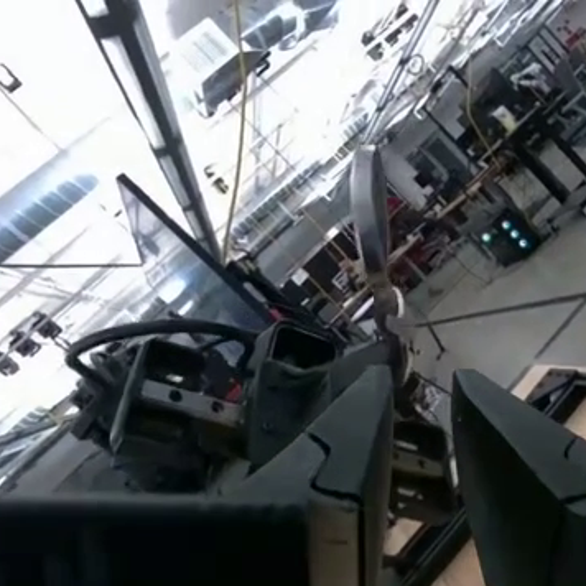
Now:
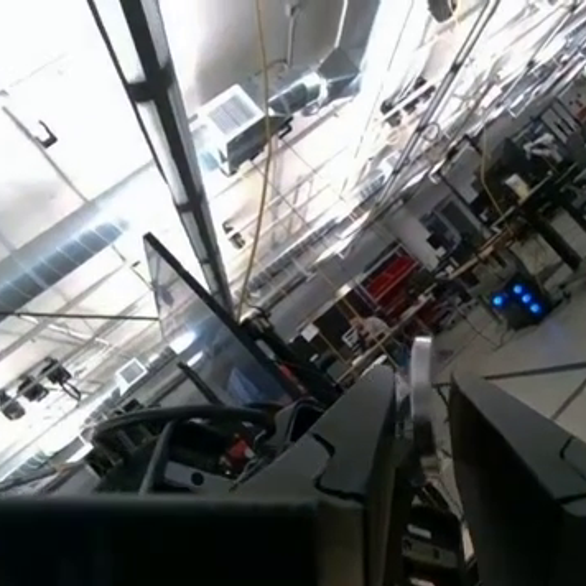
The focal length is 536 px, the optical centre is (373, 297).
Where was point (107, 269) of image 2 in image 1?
[88, 219]
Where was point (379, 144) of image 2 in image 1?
[361, 79]
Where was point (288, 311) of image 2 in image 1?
[277, 257]
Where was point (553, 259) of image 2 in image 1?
[542, 193]
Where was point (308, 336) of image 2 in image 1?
[298, 280]
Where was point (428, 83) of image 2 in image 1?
[410, 11]
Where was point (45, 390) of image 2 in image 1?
[37, 345]
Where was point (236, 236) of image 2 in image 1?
[218, 181]
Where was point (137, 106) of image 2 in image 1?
[102, 42]
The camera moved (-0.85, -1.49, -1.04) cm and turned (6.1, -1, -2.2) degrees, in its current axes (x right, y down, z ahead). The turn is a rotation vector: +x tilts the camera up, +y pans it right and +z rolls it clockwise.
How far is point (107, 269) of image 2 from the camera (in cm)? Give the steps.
Match in image 1: (88, 219)
Lens distortion: small
Without the rotation = (88, 219) rotated by (-6.1, 1, 2.2) degrees = (105, 267)
Parallax in x = 105 − 107 = -2 px, too small to triangulate
Estimated depth ≈ 357.1 cm
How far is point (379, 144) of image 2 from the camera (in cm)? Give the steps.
Match in image 1: (361, 79)
Lens distortion: small
Without the rotation = (361, 79) rotated by (-6.1, 1, 2.2) degrees = (378, 143)
Parallax in x = 378 − 379 = -1 px, too small to triangulate
Estimated depth ≈ 476.7 cm
